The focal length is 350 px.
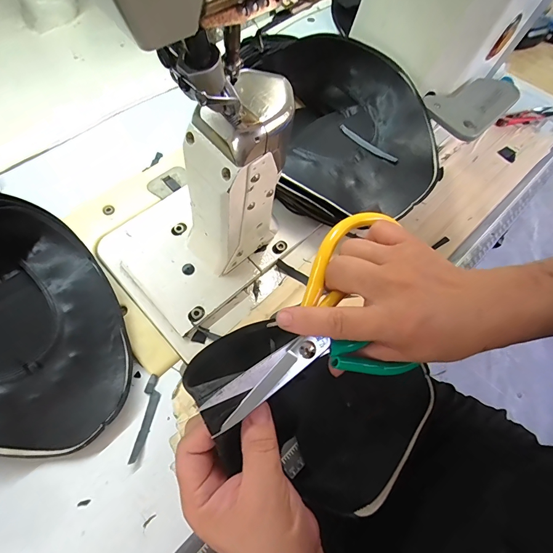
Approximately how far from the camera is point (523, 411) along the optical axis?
3.449ft

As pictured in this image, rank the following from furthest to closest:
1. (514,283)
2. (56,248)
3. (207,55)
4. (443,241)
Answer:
1. (443,241)
2. (56,248)
3. (514,283)
4. (207,55)

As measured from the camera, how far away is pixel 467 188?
44.2cm

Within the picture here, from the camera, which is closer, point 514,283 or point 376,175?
point 514,283

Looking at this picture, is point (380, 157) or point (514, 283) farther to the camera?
point (380, 157)

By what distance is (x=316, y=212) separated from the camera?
13.99 inches

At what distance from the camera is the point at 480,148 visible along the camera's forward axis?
18.23 inches

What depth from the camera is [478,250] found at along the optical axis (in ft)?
1.353

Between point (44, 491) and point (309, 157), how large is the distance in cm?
37.2

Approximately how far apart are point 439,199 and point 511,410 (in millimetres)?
950

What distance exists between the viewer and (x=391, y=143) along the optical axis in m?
0.356

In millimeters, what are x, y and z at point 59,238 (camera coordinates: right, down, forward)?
(-213, -38, 345)

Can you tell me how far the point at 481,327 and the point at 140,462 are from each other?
0.281m

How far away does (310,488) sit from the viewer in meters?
0.289

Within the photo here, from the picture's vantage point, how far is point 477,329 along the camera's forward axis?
0.736 feet

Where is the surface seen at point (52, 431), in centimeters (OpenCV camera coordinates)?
(-18.5, 12.8, 29.1)

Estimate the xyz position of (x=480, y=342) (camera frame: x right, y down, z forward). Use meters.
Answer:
(0.133, 0.043, 0.230)

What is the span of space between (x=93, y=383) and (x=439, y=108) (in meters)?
0.428

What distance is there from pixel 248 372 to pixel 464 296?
14.8 cm

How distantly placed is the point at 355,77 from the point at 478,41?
11.9cm

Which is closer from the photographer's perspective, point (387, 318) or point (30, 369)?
point (387, 318)

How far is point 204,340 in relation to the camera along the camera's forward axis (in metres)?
0.338

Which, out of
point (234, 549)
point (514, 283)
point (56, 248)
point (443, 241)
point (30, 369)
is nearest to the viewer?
point (234, 549)
